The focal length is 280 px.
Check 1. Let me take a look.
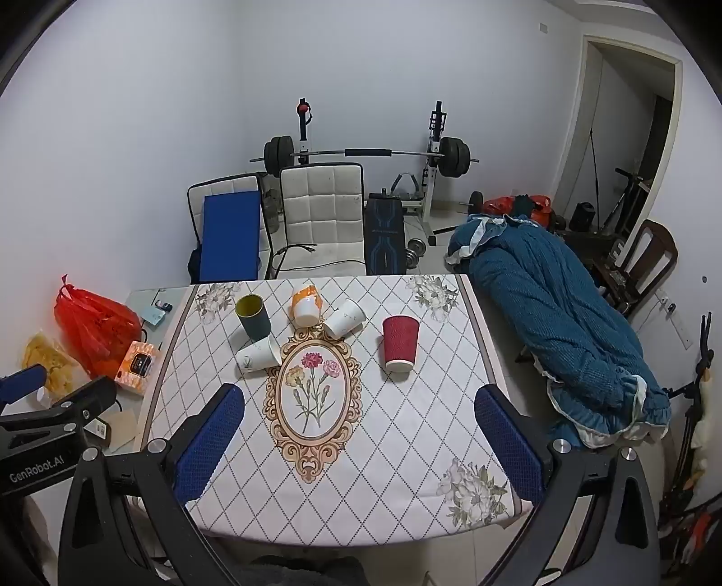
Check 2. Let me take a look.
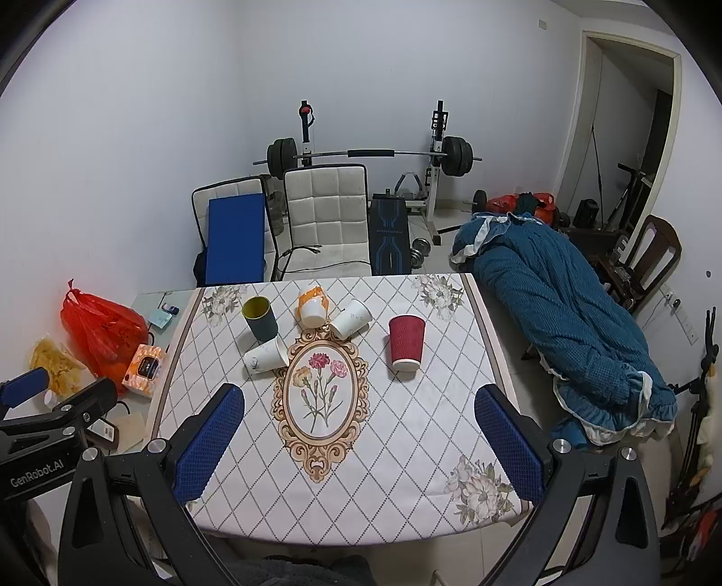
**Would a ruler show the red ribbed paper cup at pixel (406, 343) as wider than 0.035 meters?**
Yep

